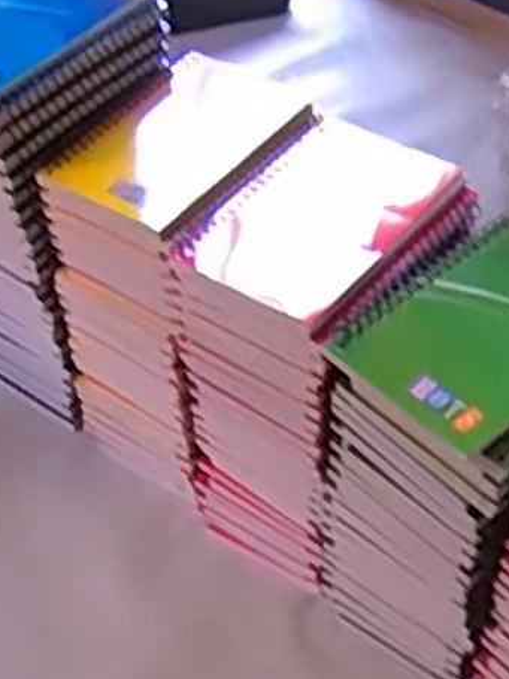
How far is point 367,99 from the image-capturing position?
3.066ft

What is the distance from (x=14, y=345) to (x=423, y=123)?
1.394ft

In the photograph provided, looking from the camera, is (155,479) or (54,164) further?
(155,479)

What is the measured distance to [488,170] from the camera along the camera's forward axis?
0.852 metres

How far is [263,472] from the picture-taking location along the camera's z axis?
609 mm

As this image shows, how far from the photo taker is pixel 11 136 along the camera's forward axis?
536mm

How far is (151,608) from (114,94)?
0.292m

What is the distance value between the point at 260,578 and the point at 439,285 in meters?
0.223

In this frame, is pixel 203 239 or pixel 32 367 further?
pixel 32 367

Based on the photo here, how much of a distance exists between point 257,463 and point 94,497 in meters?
0.130

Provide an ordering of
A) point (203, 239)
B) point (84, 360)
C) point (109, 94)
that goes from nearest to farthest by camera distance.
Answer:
point (203, 239) → point (109, 94) → point (84, 360)

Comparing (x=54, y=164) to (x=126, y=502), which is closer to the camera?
(x=54, y=164)

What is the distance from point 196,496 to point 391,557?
0.147 meters

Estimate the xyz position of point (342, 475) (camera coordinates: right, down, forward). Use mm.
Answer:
(42, 66, 525)

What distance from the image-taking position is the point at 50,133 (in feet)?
1.845

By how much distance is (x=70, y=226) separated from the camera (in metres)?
0.572

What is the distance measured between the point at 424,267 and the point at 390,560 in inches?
6.03

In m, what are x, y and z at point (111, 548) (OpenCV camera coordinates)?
(-0.088, 0.129, 0.659)

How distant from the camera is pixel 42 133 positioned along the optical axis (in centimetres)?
55.6

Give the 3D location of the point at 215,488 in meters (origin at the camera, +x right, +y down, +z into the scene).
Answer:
(-0.023, 0.088, 0.636)

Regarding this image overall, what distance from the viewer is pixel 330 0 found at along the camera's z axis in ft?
3.402

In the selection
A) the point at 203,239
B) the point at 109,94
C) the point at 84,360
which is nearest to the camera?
the point at 203,239

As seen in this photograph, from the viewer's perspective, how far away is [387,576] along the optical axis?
0.551m
